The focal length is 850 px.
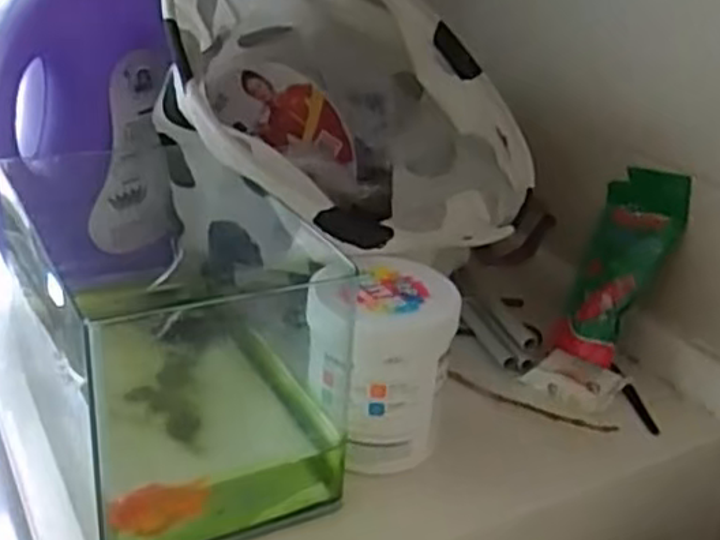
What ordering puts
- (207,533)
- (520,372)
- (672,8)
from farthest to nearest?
1. (672,8)
2. (520,372)
3. (207,533)

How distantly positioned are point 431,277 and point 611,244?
264 mm

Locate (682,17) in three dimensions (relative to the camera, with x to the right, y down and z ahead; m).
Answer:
(0.453, -0.355, 1.178)

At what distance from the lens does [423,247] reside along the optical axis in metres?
0.76

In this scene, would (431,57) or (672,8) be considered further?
(672,8)

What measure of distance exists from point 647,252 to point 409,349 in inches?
13.05

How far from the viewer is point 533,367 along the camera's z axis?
2.709 ft

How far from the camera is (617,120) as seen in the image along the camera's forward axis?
1.32m

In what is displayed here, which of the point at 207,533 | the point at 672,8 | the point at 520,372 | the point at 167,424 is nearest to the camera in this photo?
the point at 207,533

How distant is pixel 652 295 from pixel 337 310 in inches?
15.34

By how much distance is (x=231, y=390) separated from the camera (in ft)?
2.28

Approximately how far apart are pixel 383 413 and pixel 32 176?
0.47m

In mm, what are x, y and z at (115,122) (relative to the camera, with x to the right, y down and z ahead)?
(-252, -152, 879)

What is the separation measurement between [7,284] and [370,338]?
639 millimetres

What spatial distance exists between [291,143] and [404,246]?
27.8cm

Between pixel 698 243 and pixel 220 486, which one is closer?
pixel 220 486

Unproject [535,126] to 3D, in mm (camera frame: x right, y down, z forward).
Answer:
(283, -232, 1361)

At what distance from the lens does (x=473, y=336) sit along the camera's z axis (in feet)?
2.95

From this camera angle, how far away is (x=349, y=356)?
638 mm

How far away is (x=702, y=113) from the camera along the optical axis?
4.194 feet

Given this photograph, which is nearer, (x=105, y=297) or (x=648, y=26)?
(x=105, y=297)

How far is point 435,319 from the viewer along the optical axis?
2.094 feet

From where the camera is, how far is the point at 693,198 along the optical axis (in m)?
0.85
